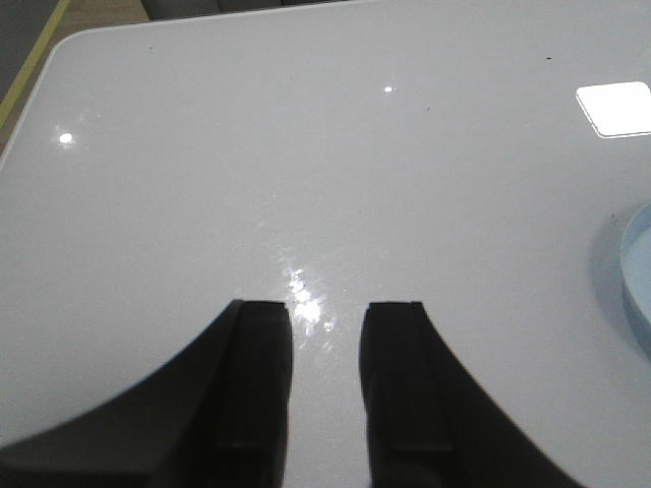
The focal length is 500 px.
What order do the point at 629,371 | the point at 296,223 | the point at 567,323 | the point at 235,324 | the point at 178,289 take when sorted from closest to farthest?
the point at 235,324 < the point at 629,371 < the point at 567,323 < the point at 178,289 < the point at 296,223

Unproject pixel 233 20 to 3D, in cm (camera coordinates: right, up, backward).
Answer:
(-12.9, 27.9, -69.8)

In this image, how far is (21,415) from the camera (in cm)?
37.3

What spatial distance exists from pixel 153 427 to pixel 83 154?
0.548 meters

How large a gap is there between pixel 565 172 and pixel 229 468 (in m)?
0.478

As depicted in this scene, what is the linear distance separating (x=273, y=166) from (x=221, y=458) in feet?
1.482

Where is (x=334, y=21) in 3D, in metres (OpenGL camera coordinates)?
(0.011, 0.270, -0.679)

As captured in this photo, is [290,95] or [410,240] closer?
[410,240]

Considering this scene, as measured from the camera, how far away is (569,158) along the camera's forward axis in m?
0.489

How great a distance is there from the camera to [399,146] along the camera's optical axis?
0.518m

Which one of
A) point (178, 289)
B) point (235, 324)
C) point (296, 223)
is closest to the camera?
point (235, 324)

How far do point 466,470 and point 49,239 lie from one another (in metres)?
0.498

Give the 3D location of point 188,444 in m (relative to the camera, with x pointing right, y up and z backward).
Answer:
(-0.019, -0.030, -0.068)

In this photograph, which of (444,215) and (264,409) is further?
(444,215)

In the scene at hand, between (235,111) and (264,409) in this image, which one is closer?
(264,409)

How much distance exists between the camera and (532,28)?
63.0cm

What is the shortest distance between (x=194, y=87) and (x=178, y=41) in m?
0.112

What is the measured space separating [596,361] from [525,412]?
68mm

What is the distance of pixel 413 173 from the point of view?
49.3 cm

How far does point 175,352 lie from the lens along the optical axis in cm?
39.1

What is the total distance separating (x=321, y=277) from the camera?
426 mm

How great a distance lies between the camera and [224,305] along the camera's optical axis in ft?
1.359

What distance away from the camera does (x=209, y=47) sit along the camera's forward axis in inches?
26.11
